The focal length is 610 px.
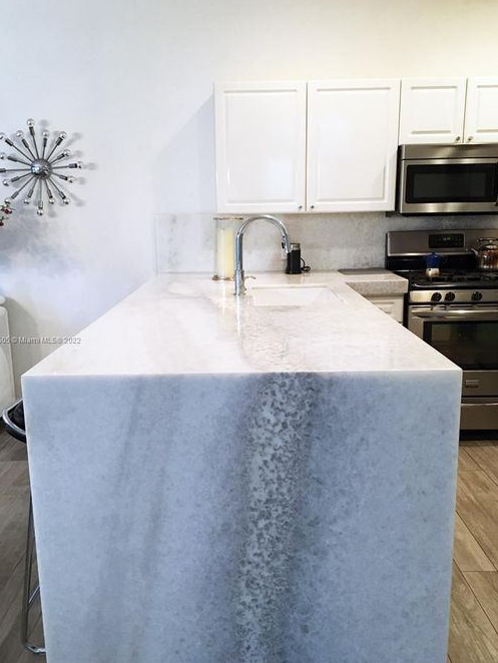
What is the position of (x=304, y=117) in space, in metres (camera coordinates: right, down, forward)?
(0.32, -1.23, 3.54)

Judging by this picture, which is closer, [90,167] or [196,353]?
[196,353]

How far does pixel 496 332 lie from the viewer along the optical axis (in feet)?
11.6

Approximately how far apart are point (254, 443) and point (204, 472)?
5.9 inches

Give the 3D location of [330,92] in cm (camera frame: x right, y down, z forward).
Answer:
(46, -137, 352)

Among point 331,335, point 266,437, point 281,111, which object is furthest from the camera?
point 281,111

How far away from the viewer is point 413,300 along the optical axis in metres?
3.54

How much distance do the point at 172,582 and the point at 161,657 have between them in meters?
0.23

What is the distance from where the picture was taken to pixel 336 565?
1.61 meters

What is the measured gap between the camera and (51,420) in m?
1.55

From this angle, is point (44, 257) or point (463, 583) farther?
point (44, 257)

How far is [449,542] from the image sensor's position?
1.59 m

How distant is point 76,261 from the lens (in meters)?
4.00

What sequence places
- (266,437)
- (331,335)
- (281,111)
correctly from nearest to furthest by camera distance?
1. (266,437)
2. (331,335)
3. (281,111)

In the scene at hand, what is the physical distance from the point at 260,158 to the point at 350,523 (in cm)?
252

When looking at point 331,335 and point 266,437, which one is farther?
point 331,335

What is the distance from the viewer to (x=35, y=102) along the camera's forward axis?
12.5ft

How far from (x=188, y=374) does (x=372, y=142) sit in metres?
2.56

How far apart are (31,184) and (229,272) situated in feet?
4.76

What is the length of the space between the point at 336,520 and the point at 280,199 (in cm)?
244

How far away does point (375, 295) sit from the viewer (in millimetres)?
3547

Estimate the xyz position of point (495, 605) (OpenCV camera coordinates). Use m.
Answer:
(0.83, 0.93, 2.06)

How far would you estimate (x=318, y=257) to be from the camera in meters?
4.08
